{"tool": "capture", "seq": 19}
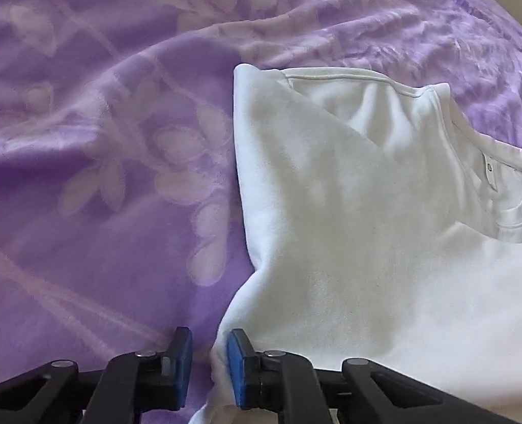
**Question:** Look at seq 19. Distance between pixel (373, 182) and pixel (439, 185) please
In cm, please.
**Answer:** 7.8

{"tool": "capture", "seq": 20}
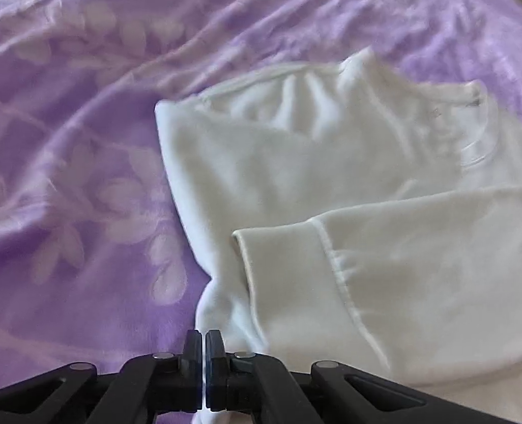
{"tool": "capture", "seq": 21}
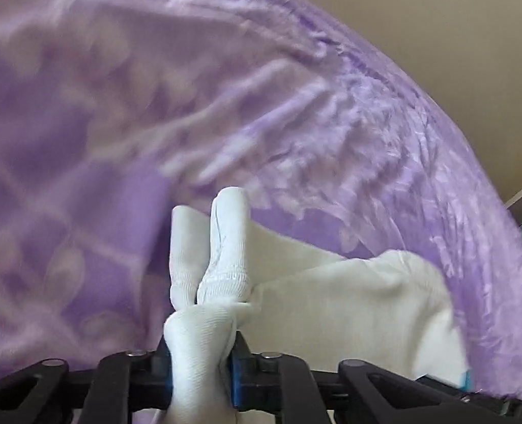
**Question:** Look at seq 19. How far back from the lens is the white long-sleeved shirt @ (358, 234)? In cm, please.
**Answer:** 20.9

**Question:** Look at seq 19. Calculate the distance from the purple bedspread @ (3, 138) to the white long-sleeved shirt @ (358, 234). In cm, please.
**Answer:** 19.2

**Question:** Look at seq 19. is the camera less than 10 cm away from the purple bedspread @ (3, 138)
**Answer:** No

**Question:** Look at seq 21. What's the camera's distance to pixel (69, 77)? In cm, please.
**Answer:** 18.5

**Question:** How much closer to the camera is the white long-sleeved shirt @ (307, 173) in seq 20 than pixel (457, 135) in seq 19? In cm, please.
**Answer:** 7.7

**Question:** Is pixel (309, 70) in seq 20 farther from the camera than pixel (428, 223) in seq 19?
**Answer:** Yes

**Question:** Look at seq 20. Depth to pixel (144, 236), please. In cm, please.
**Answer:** 20.3

